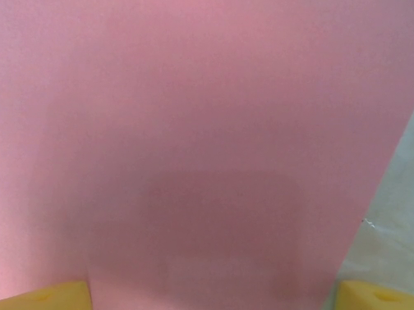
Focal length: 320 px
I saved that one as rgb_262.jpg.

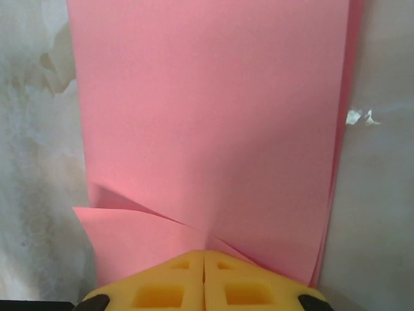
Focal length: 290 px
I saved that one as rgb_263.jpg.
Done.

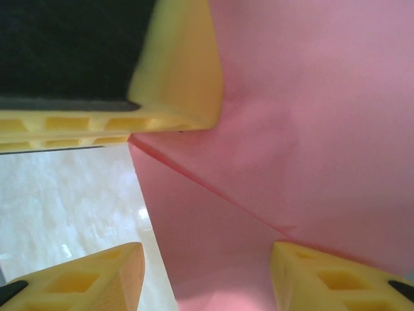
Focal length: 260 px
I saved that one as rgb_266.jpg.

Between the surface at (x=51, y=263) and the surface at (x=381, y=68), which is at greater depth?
The surface at (x=51, y=263)
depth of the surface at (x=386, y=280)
About 0.063 meters
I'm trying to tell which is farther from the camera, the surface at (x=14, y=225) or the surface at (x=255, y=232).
The surface at (x=14, y=225)
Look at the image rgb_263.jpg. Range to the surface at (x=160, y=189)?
About 0.101 meters
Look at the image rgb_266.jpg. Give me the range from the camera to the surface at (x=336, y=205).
About 0.083 meters
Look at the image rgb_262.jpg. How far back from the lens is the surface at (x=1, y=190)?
About 0.087 meters
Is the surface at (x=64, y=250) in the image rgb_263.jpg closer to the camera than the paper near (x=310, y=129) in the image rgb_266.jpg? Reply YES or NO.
NO
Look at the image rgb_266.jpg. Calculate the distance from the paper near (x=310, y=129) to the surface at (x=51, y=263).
About 0.201 meters
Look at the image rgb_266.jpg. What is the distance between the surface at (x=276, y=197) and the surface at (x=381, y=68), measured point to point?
About 0.052 meters
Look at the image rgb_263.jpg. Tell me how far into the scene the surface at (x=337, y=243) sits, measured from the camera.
About 0.070 meters
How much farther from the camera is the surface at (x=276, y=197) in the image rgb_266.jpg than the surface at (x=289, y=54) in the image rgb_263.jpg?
0.023 meters
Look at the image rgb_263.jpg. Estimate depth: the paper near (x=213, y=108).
About 0.083 meters
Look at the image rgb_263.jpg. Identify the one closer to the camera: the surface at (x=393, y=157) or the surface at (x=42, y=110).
The surface at (x=393, y=157)
